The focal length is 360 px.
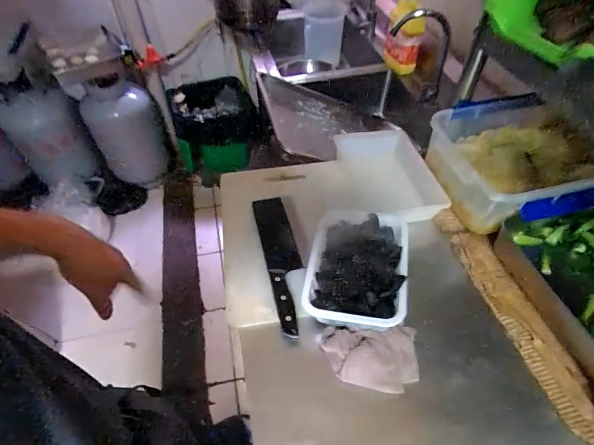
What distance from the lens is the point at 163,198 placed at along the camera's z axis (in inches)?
73.76

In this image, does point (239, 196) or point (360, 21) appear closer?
point (239, 196)

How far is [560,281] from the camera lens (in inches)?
23.79

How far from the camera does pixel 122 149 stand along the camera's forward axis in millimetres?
1723

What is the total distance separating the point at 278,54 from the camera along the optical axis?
5.121ft

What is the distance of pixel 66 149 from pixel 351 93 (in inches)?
52.32

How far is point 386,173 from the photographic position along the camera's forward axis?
0.759 meters

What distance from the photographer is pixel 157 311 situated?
4.794 feet

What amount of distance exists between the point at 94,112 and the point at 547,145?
1692 millimetres

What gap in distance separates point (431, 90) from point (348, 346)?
36.50 inches

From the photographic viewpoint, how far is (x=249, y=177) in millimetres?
792

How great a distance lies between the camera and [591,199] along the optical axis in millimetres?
620

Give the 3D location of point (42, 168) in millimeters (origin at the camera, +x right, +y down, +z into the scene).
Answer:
(-1180, -252, 1653)

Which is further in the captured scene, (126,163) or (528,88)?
(126,163)

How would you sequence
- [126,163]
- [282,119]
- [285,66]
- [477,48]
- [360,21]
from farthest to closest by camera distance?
1. [126,163]
2. [285,66]
3. [360,21]
4. [282,119]
5. [477,48]

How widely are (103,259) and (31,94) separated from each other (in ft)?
4.771

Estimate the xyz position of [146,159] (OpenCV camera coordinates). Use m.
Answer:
(-0.759, -0.319, 1.802)

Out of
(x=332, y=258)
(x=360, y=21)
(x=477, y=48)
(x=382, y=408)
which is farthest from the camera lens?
(x=360, y=21)

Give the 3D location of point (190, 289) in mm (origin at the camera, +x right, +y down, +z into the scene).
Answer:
(-517, 324, 1732)

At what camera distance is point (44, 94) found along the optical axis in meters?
1.519

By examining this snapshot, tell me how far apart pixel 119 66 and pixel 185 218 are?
0.754 m

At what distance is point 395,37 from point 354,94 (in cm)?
22.2

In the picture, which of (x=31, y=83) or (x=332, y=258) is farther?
(x=31, y=83)
